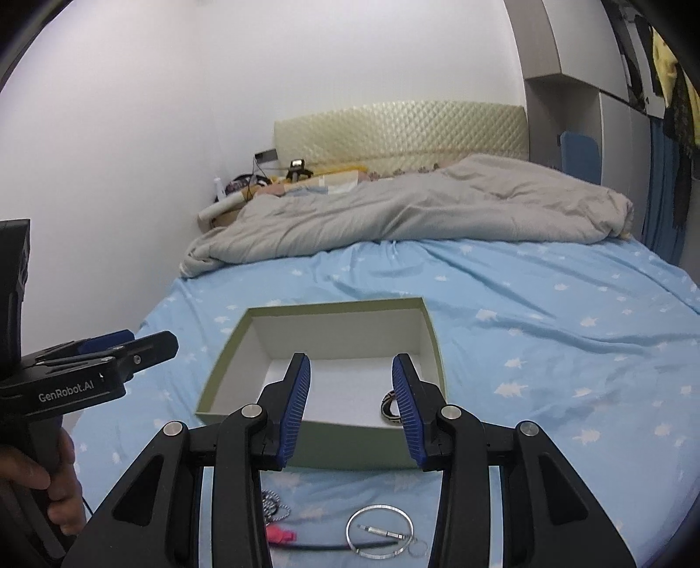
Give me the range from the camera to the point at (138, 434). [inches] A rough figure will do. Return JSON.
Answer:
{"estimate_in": 11}
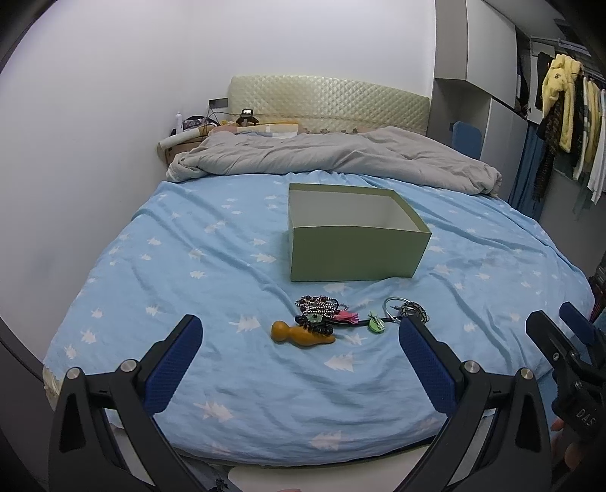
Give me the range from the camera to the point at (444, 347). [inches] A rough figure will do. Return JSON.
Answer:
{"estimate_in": 3}
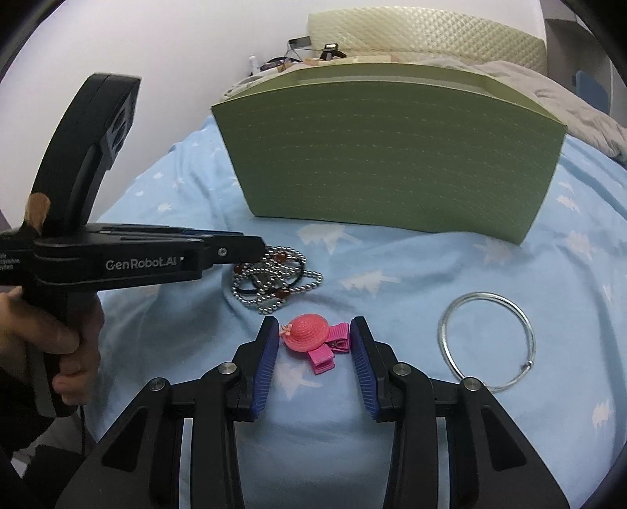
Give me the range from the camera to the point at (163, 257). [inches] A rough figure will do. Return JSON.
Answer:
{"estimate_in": 3}
